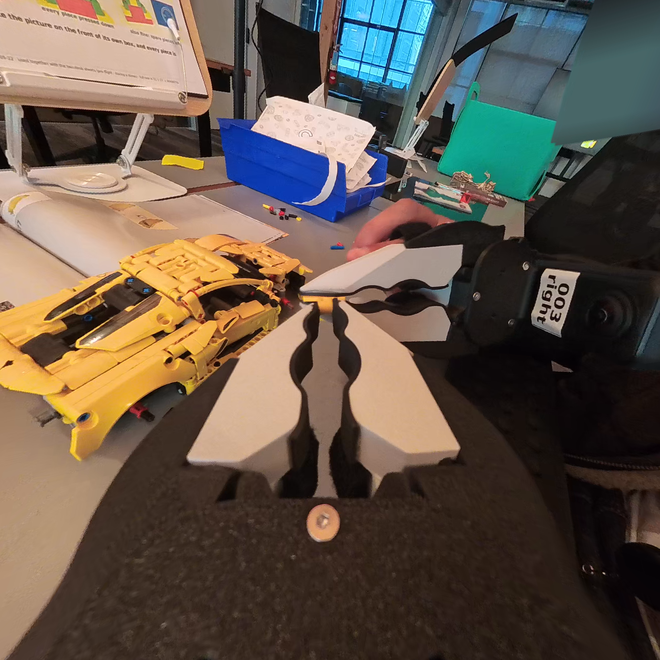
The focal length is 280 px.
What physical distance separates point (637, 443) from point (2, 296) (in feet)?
1.624

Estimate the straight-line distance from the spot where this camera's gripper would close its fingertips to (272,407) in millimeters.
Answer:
85

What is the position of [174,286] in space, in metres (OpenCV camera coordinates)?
(-0.109, -0.031, 0.193)

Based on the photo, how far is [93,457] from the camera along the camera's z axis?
166mm

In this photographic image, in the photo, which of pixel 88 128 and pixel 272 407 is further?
pixel 88 128

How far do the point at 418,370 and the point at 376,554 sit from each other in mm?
55

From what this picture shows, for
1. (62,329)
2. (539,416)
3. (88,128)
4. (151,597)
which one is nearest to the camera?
(151,597)

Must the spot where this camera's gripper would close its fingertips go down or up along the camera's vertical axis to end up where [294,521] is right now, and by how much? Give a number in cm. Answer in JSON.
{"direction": "down", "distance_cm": 4.9}

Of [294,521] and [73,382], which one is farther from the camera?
[73,382]

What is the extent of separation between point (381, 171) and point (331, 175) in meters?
0.228

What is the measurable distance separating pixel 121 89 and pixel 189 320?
333mm

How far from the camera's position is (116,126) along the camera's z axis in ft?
8.752

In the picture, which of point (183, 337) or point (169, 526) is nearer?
point (169, 526)

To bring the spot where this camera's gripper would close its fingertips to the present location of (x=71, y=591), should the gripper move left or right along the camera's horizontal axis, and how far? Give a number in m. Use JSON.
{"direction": "left", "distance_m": 0.042}

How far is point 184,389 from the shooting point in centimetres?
20.3

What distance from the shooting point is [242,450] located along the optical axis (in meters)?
0.066

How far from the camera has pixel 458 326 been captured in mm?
189

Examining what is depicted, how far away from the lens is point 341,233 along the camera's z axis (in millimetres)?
498

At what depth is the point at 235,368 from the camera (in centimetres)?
9.0

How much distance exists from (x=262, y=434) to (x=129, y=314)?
0.154 metres

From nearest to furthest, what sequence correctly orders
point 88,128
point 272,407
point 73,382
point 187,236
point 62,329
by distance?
point 272,407
point 73,382
point 62,329
point 187,236
point 88,128

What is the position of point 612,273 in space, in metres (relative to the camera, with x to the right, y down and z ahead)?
(0.139, -0.028, 0.137)

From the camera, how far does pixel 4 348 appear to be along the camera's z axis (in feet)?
0.495

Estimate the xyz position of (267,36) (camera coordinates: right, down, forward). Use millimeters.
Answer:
(-240, -1120, 1058)

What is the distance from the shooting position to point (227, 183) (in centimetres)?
56.9

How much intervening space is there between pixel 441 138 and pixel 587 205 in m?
3.029

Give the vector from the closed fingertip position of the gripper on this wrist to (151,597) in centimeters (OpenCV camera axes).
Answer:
(-2.7, 5.4, -11.1)
